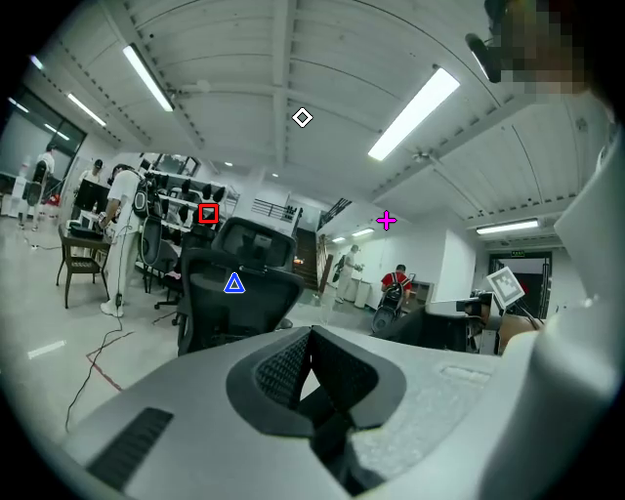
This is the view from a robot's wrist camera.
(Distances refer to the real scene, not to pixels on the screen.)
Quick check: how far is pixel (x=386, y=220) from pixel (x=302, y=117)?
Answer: 3.49 m
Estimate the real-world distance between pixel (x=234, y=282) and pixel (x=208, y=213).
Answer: 2.08 m
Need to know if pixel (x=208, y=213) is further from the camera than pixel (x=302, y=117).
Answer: yes
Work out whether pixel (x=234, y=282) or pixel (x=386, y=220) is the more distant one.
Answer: pixel (x=386, y=220)
